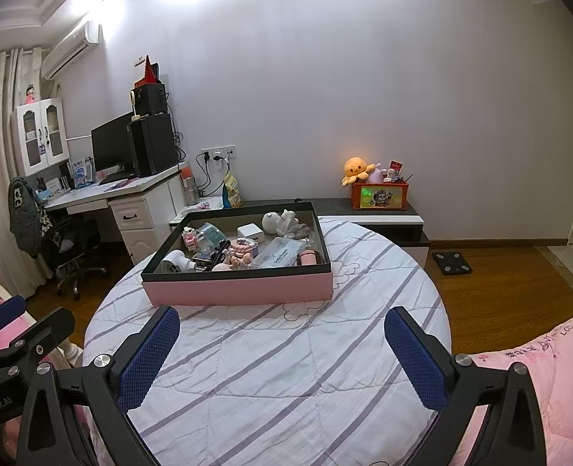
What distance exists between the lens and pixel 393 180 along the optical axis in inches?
53.01

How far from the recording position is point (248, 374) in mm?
230

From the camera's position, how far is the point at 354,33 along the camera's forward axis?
108.0cm

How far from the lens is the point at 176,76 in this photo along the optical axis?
4.275ft

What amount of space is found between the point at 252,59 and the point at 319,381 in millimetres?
1605

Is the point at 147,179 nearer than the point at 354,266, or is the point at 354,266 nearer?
the point at 354,266

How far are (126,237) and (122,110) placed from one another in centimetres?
105.2

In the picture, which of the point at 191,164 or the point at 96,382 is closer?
the point at 96,382

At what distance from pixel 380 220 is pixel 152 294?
3.779 ft

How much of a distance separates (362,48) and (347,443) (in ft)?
5.470

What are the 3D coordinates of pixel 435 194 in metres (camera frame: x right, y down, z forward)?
(1.031, -0.269, 1.461)

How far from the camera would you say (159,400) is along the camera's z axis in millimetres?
191

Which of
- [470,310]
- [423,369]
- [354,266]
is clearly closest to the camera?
[423,369]

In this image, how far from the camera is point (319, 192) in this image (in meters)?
1.579

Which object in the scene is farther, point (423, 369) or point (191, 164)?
point (191, 164)

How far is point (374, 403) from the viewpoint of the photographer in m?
0.182

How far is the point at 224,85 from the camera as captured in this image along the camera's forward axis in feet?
4.345

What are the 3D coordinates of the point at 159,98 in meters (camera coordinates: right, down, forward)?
(-0.800, -0.860, 1.239)

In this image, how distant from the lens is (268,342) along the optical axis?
27.1 cm

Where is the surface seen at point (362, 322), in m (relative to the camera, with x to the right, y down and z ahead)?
(0.095, 0.111, 0.281)

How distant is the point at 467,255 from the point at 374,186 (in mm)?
994

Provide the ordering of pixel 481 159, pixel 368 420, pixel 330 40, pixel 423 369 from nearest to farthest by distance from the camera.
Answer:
pixel 423 369 → pixel 368 420 → pixel 330 40 → pixel 481 159

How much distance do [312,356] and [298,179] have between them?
1398 mm
